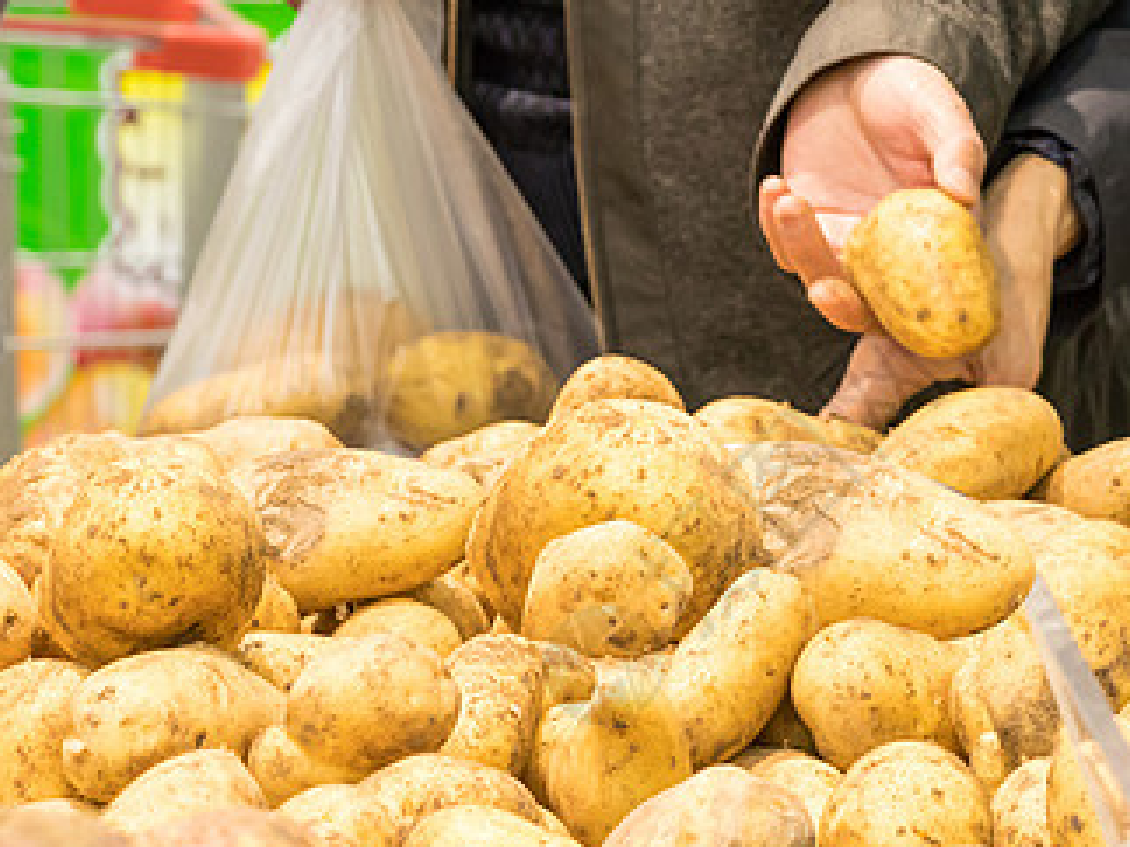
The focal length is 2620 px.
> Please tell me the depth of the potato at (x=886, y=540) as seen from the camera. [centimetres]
132.4 cm
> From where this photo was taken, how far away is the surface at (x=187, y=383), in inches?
76.6 in
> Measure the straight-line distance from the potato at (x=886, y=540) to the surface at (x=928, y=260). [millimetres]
421 mm
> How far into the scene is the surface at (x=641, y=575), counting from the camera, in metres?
1.194 m
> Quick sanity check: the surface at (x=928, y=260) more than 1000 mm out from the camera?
yes
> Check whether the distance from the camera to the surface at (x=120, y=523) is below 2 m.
yes
